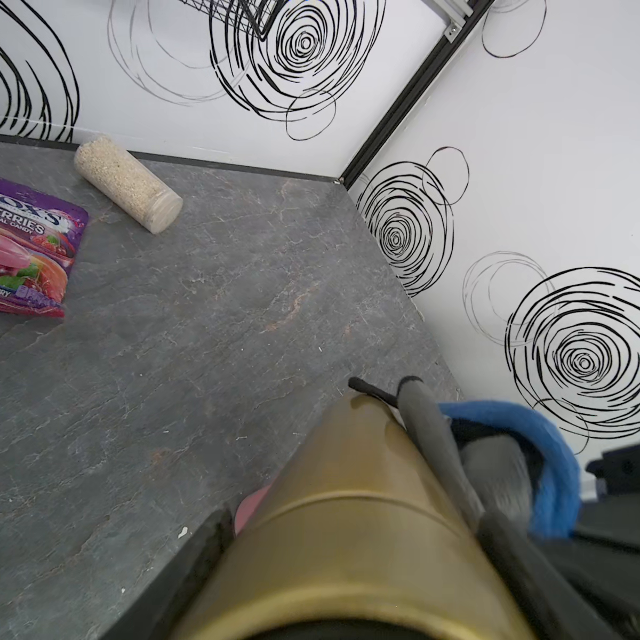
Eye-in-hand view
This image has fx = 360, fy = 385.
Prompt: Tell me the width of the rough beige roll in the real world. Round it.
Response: 0.06m

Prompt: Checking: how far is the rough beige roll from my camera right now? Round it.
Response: 0.48m

